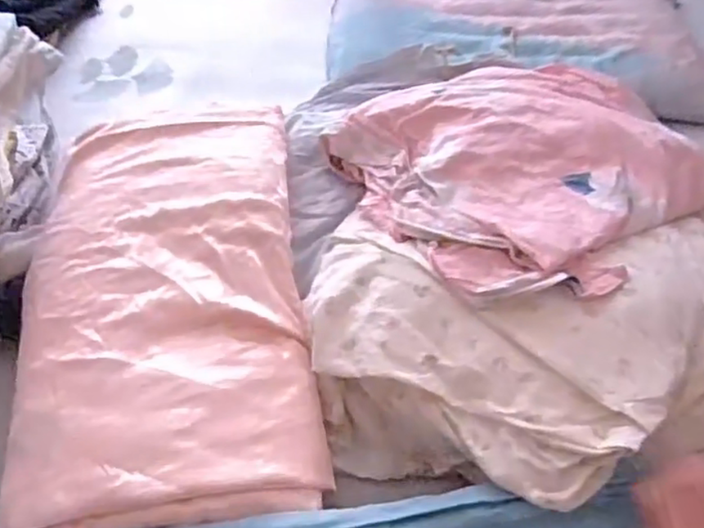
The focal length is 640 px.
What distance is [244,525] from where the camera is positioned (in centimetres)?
50.6

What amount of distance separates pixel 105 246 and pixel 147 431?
8.51 inches

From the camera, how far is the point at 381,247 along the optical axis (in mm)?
648

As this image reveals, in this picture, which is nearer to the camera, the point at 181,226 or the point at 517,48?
the point at 181,226

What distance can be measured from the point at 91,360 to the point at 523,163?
484 millimetres

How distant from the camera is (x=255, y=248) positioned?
0.67 m

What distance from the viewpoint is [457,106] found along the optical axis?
0.75m

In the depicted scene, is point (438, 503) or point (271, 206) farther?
point (271, 206)

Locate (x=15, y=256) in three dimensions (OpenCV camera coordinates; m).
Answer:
(-0.387, -0.009, 0.711)

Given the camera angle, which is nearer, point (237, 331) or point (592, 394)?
point (592, 394)

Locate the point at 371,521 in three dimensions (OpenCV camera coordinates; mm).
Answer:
(15, 208, 524)

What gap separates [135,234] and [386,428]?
1.080ft

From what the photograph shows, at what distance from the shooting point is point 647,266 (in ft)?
2.02

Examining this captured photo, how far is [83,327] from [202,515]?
0.714 feet

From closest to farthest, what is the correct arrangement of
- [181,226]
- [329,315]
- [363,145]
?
[329,315], [181,226], [363,145]

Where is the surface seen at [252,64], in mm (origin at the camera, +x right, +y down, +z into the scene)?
(-172, -342, 1081)

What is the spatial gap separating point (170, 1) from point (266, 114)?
598 millimetres

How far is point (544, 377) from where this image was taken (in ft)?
1.81

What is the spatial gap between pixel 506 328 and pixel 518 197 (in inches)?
6.18

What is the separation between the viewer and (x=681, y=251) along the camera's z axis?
25.92 inches

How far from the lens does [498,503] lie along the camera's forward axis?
529 millimetres

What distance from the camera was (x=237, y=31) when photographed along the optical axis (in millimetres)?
1193

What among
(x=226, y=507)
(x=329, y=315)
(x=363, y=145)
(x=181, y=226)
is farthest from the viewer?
(x=363, y=145)
